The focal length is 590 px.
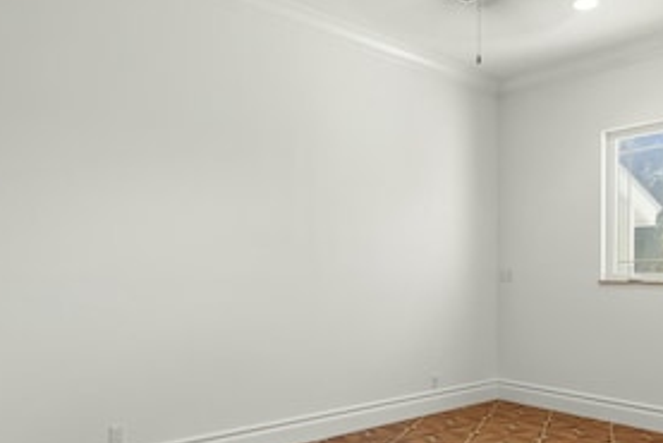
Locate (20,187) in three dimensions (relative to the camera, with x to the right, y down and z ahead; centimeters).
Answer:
(-148, -14, 342)

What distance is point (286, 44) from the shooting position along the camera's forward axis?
435 cm

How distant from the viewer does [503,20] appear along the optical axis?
3.77 m

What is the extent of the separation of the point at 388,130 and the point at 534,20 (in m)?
1.54

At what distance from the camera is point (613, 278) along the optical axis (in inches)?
174

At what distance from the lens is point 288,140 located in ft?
14.2

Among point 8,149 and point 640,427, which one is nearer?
point 8,149

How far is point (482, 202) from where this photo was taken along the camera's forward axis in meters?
5.38

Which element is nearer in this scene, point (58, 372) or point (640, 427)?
point (58, 372)

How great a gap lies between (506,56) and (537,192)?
1.20 m

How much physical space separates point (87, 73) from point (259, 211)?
1209 millimetres

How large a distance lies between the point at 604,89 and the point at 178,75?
3.19m

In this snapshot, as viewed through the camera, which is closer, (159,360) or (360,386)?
(159,360)

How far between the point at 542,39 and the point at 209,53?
7.92 ft

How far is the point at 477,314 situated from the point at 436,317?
512 mm

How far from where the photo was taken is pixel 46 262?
3456 mm

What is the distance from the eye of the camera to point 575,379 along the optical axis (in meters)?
4.62

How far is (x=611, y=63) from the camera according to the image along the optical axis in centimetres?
456

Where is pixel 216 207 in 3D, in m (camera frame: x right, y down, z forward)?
(-0.66, -0.07, 4.00)

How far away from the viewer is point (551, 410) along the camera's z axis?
4769 mm

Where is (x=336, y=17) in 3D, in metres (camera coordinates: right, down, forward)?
(0.10, -1.42, 4.45)
